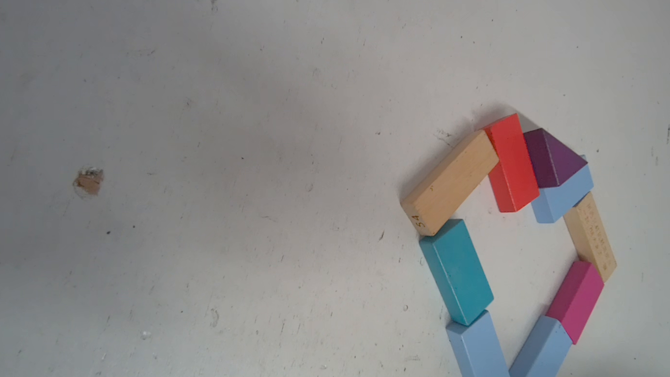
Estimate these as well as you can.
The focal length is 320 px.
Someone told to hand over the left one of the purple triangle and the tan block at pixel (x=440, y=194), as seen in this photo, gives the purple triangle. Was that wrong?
yes

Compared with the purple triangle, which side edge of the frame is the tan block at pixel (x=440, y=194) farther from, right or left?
right

